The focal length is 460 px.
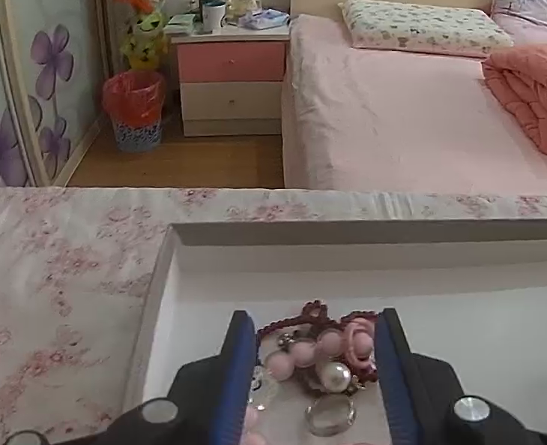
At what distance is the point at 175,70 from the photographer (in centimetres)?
189.5

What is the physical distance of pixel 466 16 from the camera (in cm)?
169.7

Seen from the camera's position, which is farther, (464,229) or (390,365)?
(464,229)

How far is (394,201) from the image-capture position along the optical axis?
0.320m

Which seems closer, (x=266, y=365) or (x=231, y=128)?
(x=266, y=365)

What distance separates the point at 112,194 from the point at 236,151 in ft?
5.101

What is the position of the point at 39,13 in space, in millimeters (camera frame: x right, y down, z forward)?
(-843, -720, 1355)

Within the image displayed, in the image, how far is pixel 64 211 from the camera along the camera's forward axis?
31.0 cm

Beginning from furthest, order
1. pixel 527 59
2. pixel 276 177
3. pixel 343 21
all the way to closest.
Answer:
pixel 343 21, pixel 276 177, pixel 527 59

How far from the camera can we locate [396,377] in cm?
9.1

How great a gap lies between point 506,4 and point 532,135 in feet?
3.494

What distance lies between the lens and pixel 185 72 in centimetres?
178.8

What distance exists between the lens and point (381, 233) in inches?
9.74

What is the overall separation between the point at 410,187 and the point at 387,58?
813mm

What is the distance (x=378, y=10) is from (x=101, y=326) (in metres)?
1.789

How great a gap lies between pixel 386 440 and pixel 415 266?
0.109 metres

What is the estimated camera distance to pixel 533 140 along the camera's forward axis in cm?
106.4

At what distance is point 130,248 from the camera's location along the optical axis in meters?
0.280

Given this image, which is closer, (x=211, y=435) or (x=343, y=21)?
(x=211, y=435)

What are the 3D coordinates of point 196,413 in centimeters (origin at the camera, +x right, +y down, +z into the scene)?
(-1.5, 3.5, 7.9)

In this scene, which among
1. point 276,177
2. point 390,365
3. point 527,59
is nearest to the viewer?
point 390,365

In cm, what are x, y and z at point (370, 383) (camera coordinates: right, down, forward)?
(4.3, 7.4, 19.9)

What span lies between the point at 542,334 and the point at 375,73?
50.64 inches
